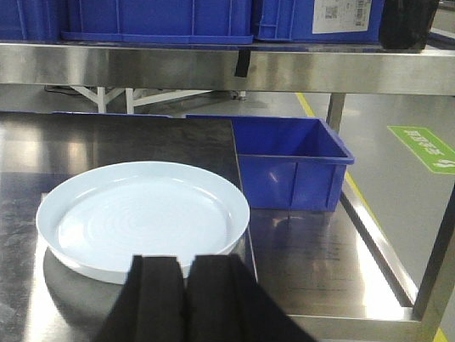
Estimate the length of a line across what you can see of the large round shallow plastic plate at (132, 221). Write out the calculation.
Physical size ≈ 17.5 cm
Opposite edges: (39, 233), (249, 207)
Size in pixels = √((249 - 39)² + (233 - 207)²) = 212 px
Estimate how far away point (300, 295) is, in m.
0.879
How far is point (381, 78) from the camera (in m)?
0.604
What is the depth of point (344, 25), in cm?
75.0
